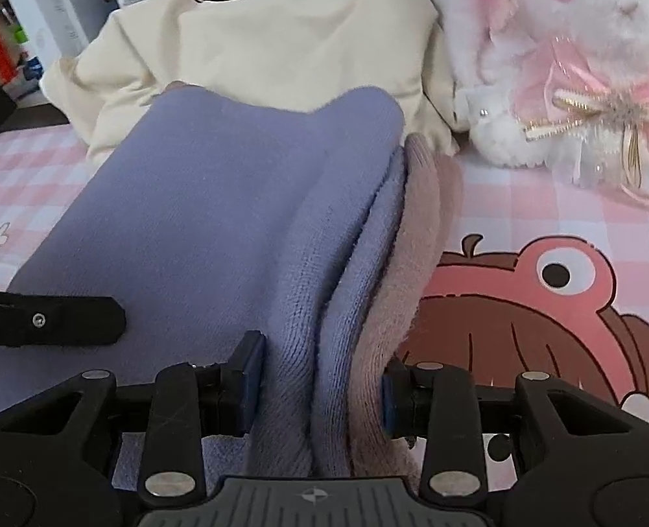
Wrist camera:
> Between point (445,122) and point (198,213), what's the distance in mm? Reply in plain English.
The segment joining point (445,122) and point (198,213) has a length of 159mm.
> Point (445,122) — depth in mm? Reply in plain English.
The depth at point (445,122) is 264mm.
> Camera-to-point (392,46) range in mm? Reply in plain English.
The camera is separated from point (392,46) by 259mm.
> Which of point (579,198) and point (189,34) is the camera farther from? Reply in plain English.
Comparing point (189,34) and point (579,198), the more distant object is point (189,34).
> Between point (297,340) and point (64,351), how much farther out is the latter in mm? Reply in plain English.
Taking point (297,340) as the reference, point (64,351) is farther away by 24mm.
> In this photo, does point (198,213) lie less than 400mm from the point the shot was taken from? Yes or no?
yes
